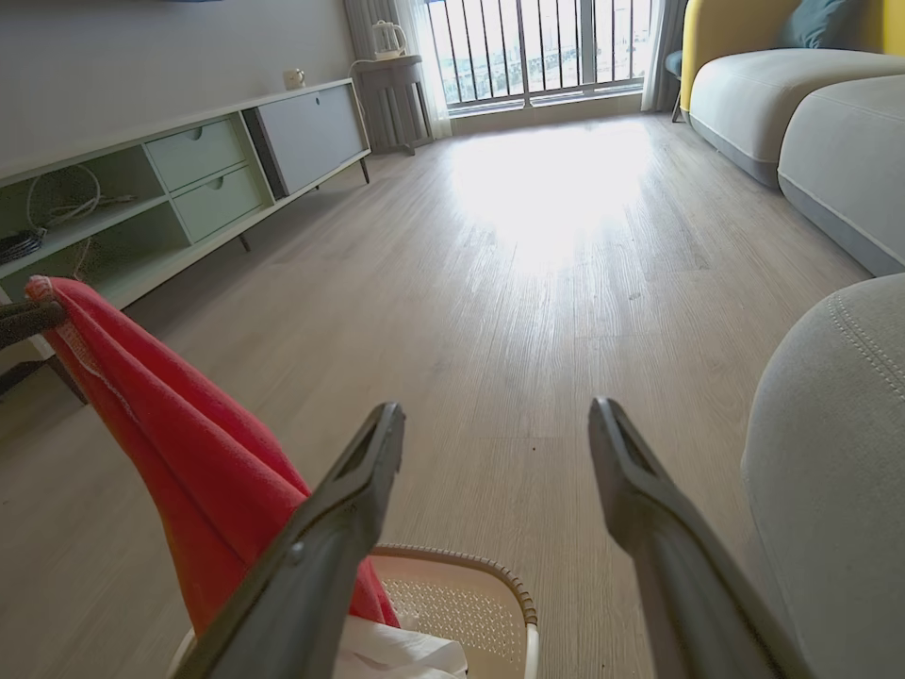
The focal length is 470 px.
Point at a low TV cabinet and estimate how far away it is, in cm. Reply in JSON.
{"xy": [172, 179], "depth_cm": 132.6}
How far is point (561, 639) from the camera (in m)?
0.51
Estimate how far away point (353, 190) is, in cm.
249.6
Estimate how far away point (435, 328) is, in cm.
113.6
